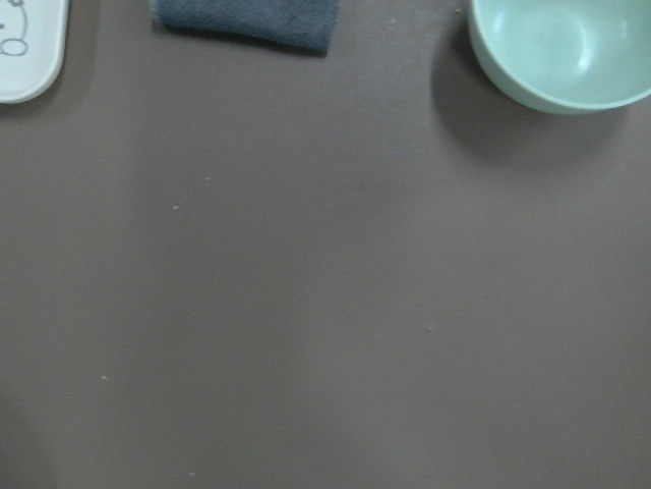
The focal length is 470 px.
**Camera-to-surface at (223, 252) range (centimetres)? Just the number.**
31.6

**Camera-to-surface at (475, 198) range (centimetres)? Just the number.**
32.0

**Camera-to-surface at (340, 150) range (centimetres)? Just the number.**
32.1

